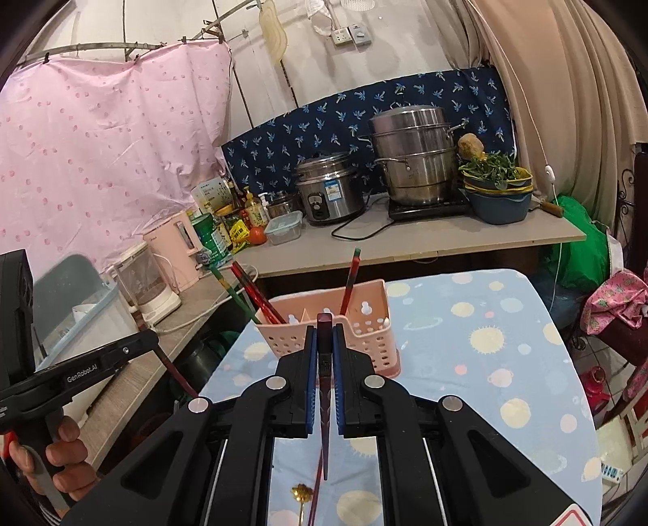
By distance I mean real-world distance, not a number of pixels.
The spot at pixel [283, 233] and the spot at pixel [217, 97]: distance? Approximately 903 mm.
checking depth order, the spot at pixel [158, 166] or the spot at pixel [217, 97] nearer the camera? That would be the spot at pixel [158, 166].
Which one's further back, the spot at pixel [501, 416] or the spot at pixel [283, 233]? My answer is the spot at pixel [283, 233].
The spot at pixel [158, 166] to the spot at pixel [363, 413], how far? ~1174 mm
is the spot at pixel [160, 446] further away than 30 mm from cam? yep
